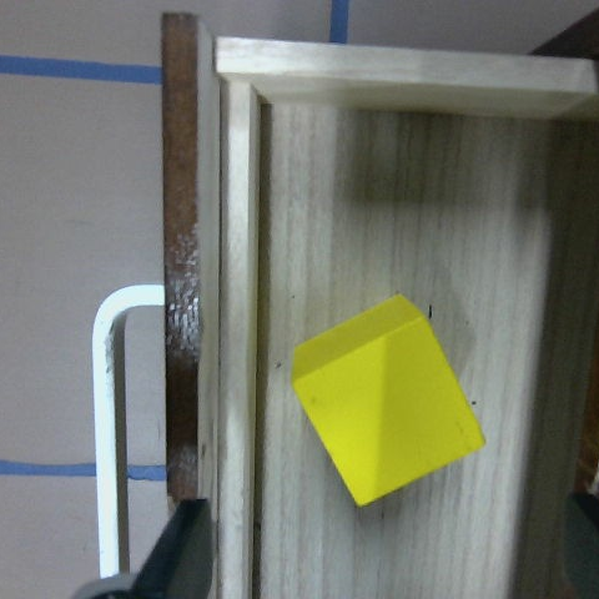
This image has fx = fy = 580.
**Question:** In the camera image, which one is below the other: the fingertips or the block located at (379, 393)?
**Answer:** the fingertips

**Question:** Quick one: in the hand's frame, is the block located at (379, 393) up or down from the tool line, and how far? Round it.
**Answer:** 2 centimetres up

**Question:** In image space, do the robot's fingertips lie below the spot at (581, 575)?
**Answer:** no

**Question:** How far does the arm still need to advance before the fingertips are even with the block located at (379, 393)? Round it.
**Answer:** about 4 centimetres

